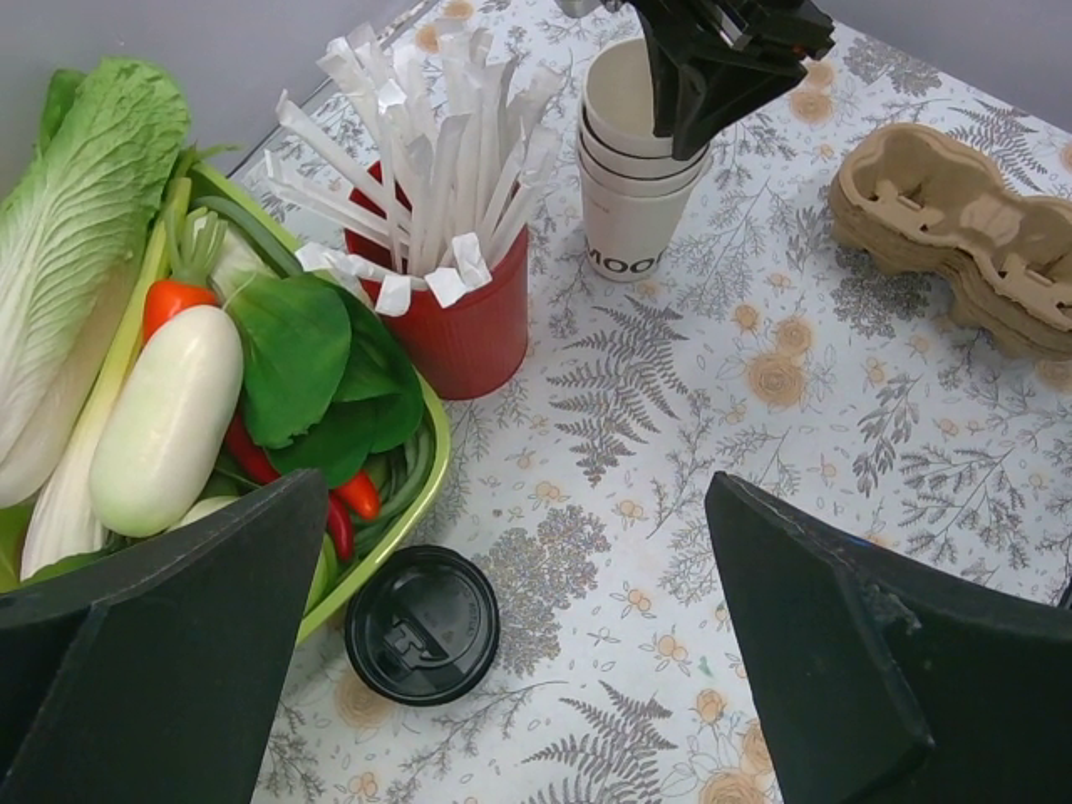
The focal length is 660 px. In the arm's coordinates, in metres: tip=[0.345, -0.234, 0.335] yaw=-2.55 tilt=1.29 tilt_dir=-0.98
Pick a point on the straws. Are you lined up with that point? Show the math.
Straws: at (419, 151)
Spot straight below the gripper: (520, 622)
Gap right in the image ≈ -0.048 m
Gap up in the image ≈ 0.190 m
Image right, in the arm's axes = (cos(yaw), sin(yaw)) = (cos(-2.55), sin(-2.55)) = (-0.830, -0.558)
Image up, in the arm's axes = (-sin(yaw), cos(yaw)) = (0.558, -0.830)
Move = gap right · image right + gap up · image up = -0.048 · (-0.830, -0.558) + 0.190 · (0.558, -0.830) = (0.146, -0.131) m
Target = tip + move = (0.345, -0.234) + (0.146, -0.131) = (0.491, -0.365) m
Distance to move = √(0.146² + (-0.131)²) = 0.196 m
Lined up (within 0.02 m)? 0.196 ≥ 0.02, so no
